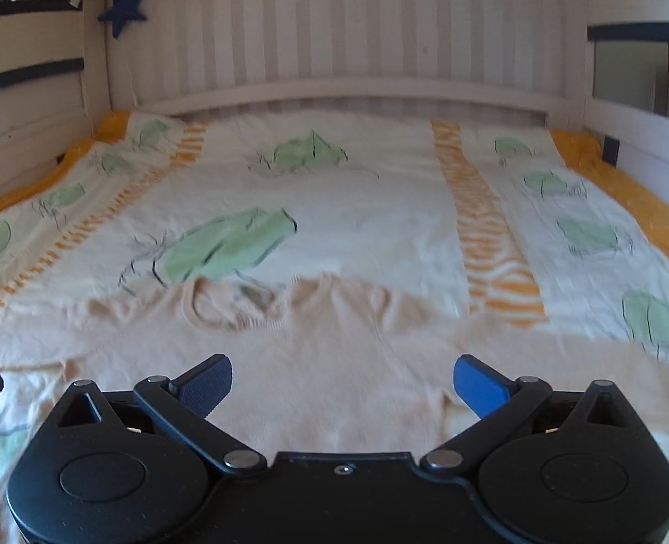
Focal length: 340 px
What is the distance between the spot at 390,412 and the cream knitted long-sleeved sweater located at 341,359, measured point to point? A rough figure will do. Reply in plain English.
0.07 metres

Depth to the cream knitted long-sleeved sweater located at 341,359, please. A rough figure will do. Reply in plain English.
Roughly 0.29 metres.

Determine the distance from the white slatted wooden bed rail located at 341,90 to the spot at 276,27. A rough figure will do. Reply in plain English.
0.34 metres or so.

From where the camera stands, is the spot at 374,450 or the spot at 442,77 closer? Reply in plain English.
The spot at 374,450.

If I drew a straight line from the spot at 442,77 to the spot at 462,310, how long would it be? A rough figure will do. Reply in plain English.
roughly 0.99 metres

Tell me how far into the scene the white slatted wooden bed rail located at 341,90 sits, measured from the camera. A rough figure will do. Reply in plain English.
About 1.03 metres from the camera.

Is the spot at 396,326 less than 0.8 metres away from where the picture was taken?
yes

